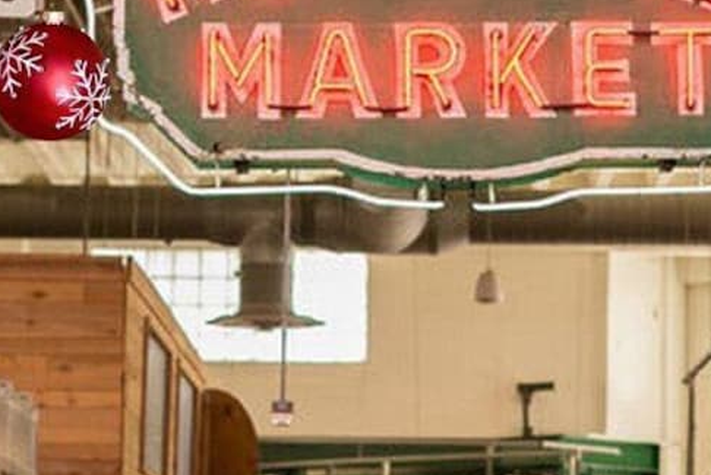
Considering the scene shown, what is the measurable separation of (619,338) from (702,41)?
2167 centimetres

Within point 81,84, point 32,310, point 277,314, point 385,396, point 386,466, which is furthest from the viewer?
point 385,396

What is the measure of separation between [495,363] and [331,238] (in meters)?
8.40

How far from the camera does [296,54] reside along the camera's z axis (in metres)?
7.92

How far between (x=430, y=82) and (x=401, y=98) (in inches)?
3.7

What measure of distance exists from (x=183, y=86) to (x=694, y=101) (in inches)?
53.5

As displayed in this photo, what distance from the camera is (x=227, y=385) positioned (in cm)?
2969

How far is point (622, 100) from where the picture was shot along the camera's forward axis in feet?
25.5

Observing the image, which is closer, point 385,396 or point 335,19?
point 335,19

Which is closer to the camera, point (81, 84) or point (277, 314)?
point (81, 84)

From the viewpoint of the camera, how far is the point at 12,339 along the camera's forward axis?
1329cm

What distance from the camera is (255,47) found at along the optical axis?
791cm

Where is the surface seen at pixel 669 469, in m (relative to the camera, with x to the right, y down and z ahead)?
(3.17, 2.35, 29.67)

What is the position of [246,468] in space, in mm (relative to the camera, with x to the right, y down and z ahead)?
(-687, 1456, 18553)

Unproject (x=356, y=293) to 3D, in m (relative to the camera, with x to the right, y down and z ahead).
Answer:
(0.01, 0.56, 29.74)

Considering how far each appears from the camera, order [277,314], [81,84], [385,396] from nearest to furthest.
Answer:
[81,84]
[277,314]
[385,396]

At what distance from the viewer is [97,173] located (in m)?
27.2

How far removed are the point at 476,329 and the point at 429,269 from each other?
77 cm

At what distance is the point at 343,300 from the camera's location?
2974 centimetres

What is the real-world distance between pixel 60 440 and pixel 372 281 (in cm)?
1648

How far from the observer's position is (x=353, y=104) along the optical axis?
781 cm

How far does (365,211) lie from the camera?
21.2 meters

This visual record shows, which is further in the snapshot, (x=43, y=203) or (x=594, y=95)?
(x=43, y=203)
